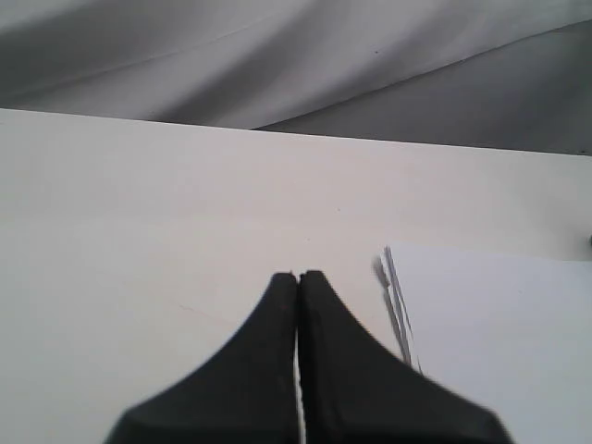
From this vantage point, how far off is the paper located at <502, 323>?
394 millimetres
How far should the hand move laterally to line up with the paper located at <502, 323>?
right: 177 millimetres
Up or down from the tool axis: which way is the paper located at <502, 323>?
down
